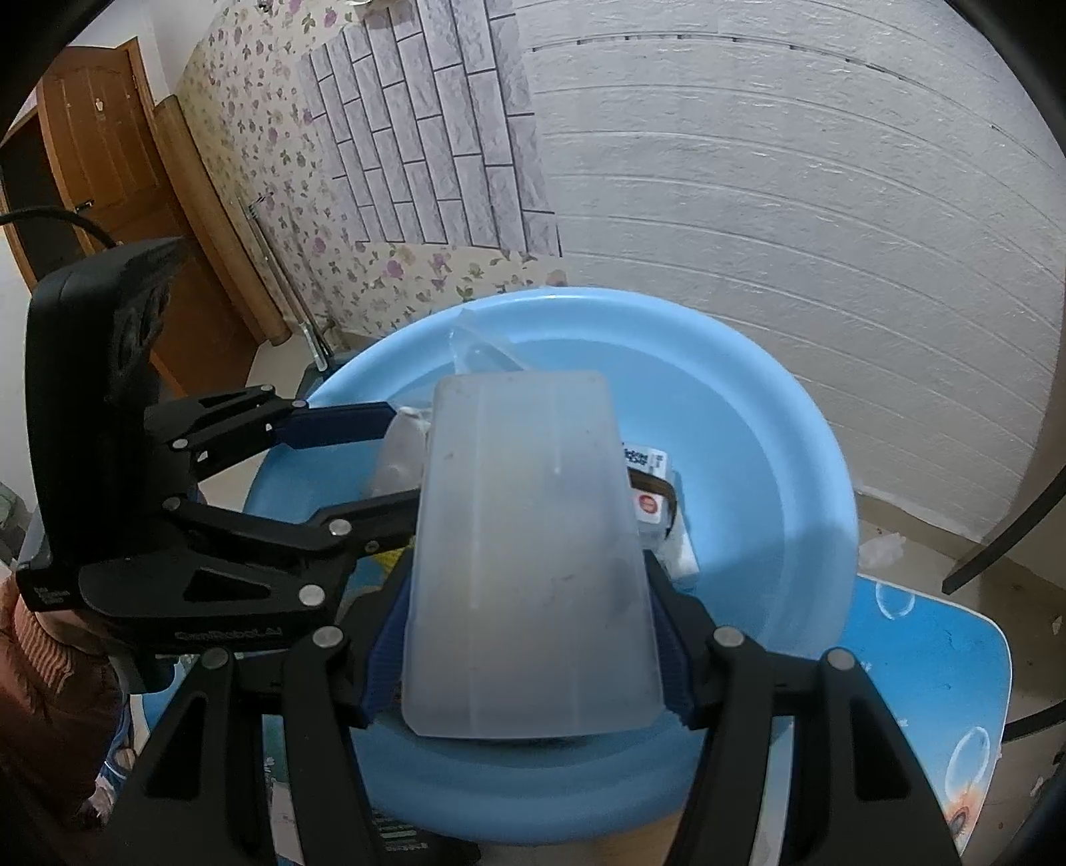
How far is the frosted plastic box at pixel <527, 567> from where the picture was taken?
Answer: The depth is 9.6 cm.
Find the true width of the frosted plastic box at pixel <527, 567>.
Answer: roughly 5.7 cm
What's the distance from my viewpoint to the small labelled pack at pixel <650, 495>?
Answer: Approximately 15.4 cm.
